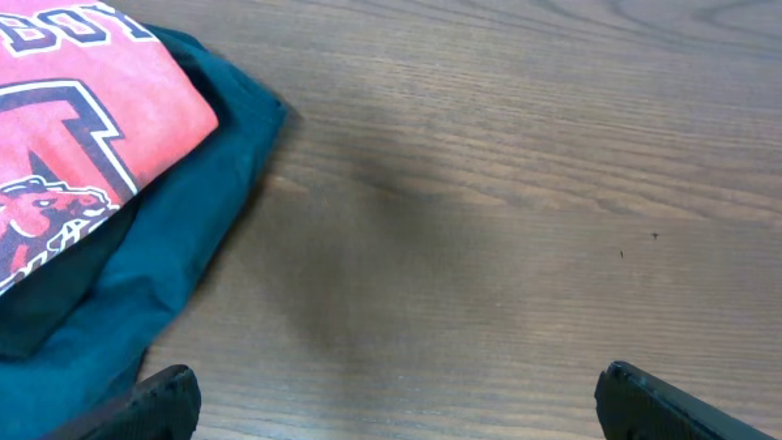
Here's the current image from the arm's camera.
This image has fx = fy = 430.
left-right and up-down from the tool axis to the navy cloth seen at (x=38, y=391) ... 17.8 centimetres left, 8.8 centimetres down
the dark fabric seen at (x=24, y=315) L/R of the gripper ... Left
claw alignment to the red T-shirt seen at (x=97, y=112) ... 13.9 centimetres left, 3.8 centimetres up
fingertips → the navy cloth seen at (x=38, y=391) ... 21.4 centimetres
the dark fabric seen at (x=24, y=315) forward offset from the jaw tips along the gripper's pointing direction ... 9.9 centimetres
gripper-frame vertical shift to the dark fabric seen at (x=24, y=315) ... 5.6 centimetres down
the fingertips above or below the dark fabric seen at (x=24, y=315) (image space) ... Below
